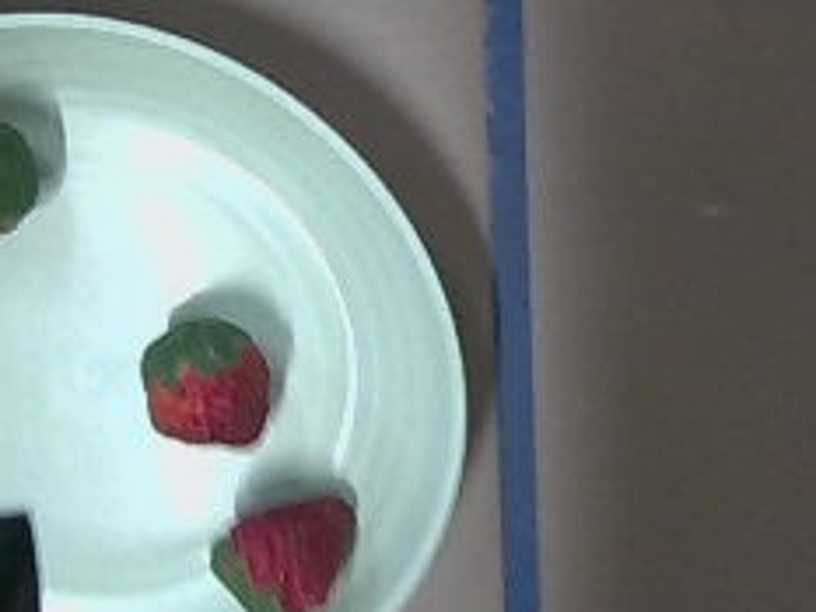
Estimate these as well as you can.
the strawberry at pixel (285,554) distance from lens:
16 inches.
